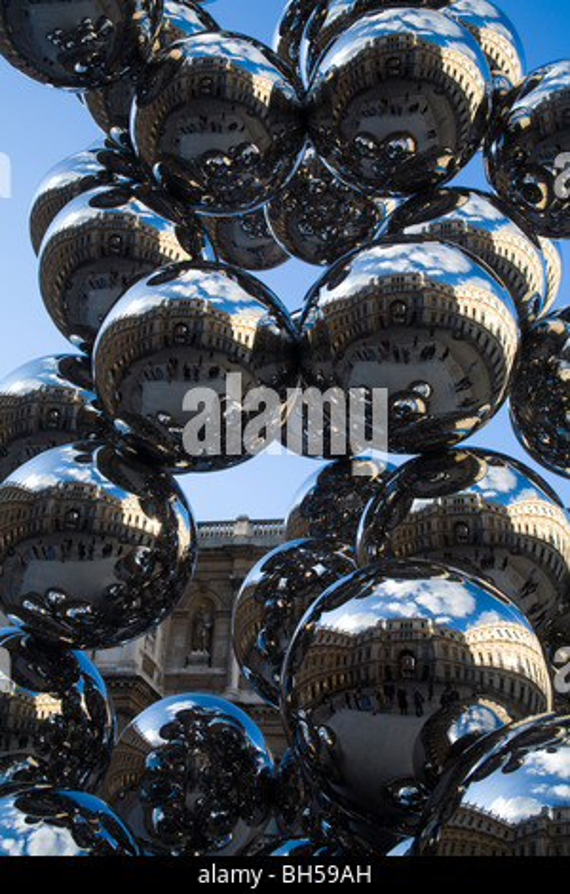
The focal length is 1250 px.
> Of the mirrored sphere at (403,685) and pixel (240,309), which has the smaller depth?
The mirrored sphere at (403,685)
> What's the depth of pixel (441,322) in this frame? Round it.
5.2 m
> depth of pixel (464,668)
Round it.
4.6 m
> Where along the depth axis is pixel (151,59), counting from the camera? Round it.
6.2 m
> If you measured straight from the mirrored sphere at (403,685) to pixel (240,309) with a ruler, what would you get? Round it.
1.9 m
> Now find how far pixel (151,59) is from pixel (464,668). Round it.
3.4 m
